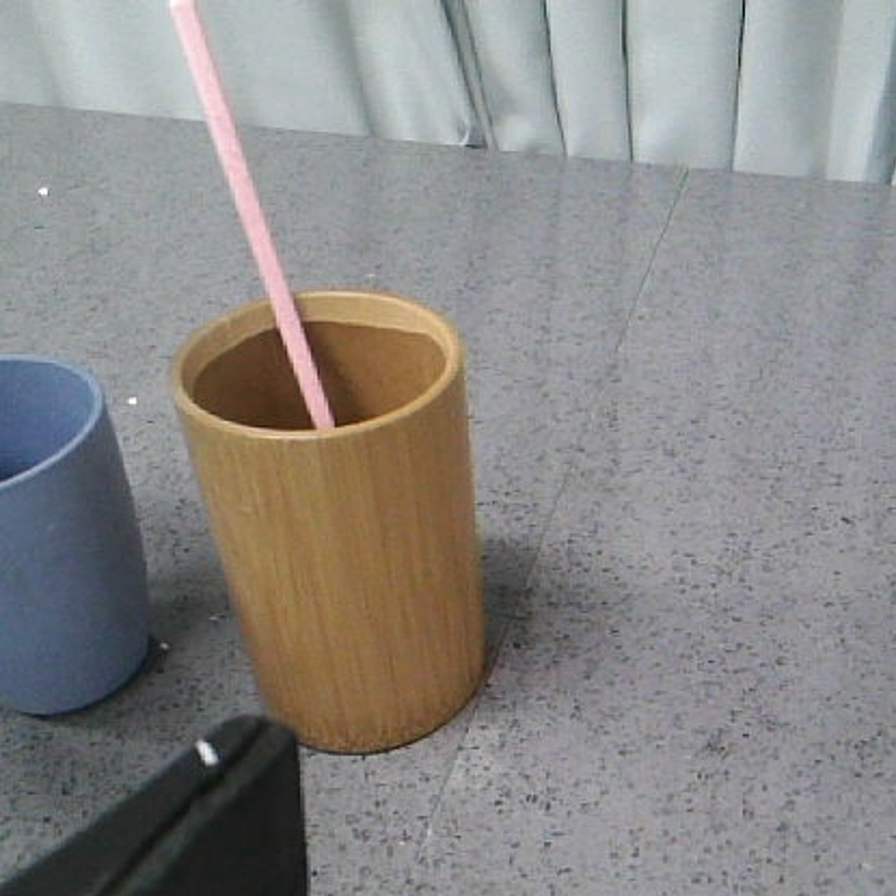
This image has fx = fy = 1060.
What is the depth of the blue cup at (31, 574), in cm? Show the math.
True size ~ 11.9 cm
Edge pixels: (31, 357), (31, 713)
Size in pixels = 713 - 357 = 356 px
Depth = focal length * true size / size in pixels = 1060 * 11.9 / 356 = 35.4 cm
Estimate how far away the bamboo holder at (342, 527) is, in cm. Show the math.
True size ~ 7.6 cm
Edge pixels: (221, 553), (471, 484)
Size in pixels = sqrt((471 - 221)**2 + (553 - 484)**2) = 259 px
Depth = focal length * true size / size in pixels = 1060 * 7.6 / 259 = 31.1 cm
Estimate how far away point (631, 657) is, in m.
0.390
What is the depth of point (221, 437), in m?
0.284
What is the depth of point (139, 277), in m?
0.615
